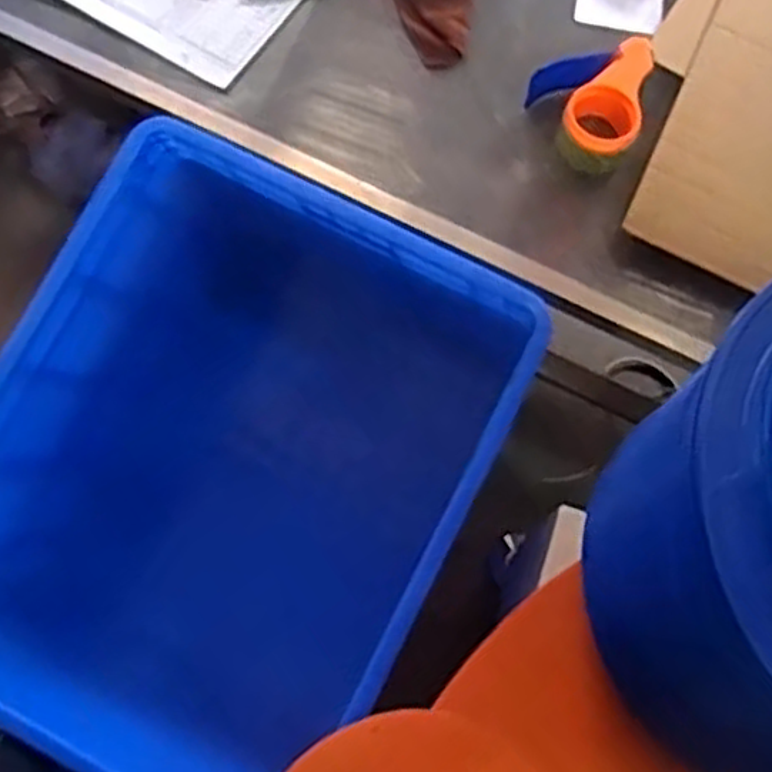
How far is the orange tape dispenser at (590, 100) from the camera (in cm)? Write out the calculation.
Opposite edges: (590, 54), (590, 175)
Actual size ≈ 13.6 cm
Size in the image = 175 − 54 = 121 px
Focal length ≈ 920 px
Depth = focal length × actual size ÷ size in the image = 920 × 13.6 ÷ 121 = 103.4 cm
